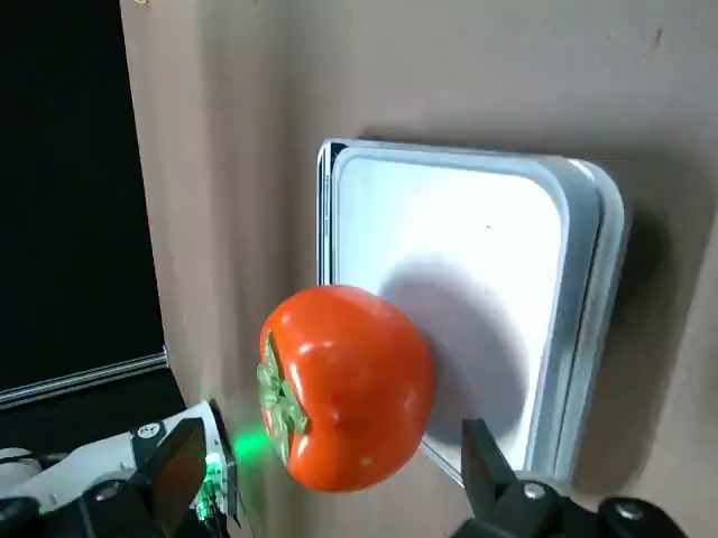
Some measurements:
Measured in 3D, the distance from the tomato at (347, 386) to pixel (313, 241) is 22.1 centimeters.
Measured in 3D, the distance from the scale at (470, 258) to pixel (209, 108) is 50.6 centimeters.
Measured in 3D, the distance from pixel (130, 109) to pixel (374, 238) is 123.1 centimeters.
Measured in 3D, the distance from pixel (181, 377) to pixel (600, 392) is 122.9 centimeters.
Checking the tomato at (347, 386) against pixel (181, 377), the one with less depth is the tomato at (347, 386).
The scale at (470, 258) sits 17.2 centimeters from the camera.
